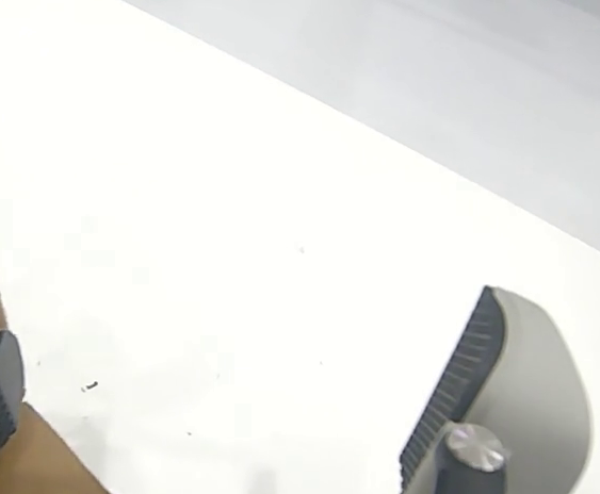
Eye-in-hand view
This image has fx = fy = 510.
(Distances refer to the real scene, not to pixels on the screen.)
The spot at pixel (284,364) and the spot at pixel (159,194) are 19.4 cm apart.
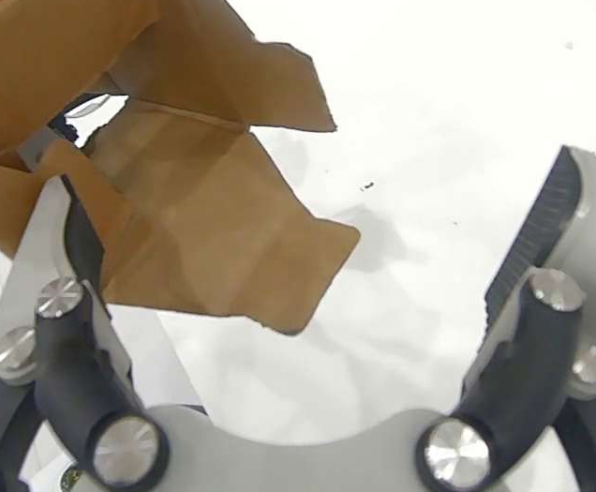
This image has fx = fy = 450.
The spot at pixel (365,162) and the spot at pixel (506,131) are 11.4 cm apart.
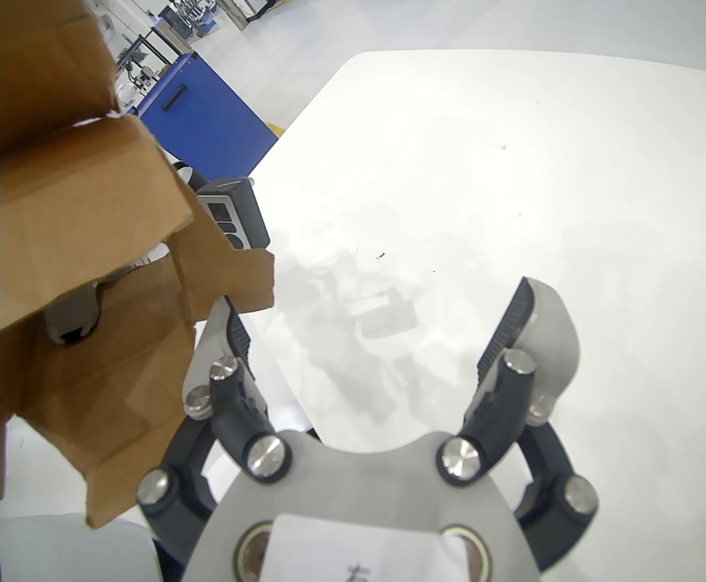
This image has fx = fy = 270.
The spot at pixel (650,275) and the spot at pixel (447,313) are 17.5 cm apart.
